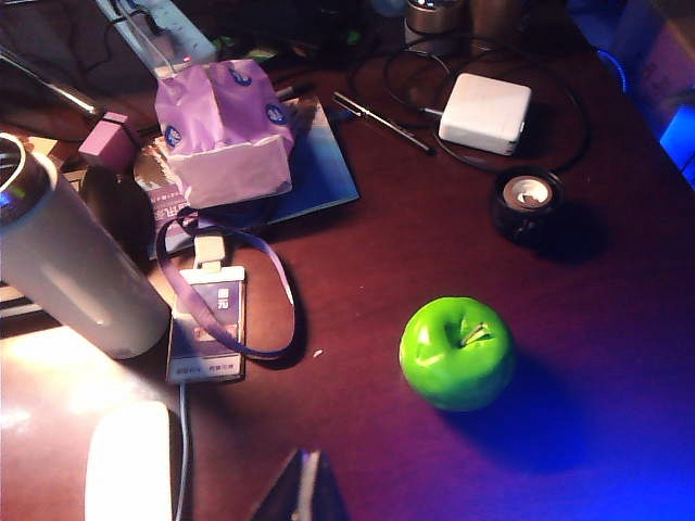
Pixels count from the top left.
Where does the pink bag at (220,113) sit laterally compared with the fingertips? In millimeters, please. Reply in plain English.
For the fingers to line up with the pink bag at (220,113), the hand should shift 112 millimeters to the left.
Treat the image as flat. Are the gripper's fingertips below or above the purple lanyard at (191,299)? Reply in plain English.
The gripper's fingertips appear below the purple lanyard at (191,299) in the image.
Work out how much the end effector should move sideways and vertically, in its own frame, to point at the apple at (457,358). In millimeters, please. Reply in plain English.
The alignment correction needed for the apple at (457,358) in the gripper's frame is 75 millimeters to the right and 136 millimeters down.
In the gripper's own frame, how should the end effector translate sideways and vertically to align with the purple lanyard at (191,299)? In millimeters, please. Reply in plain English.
In the gripper's frame, pointing the fingers straight at the purple lanyard at (191,299) calls for a shift of 137 millimeters to the left and 157 millimeters down.
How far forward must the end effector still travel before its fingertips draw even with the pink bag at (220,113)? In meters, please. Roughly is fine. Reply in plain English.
Along the tool axis, the pink bag at (220,113) sits beyond the tool tip by 0.37 meters.
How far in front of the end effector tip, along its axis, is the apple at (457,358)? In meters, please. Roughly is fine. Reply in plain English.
Moving straight along its axis, the tool tip reaches the level of the apple at (457,358) after 0.19 meters.
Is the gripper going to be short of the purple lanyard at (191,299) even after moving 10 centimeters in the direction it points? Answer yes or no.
Yes.
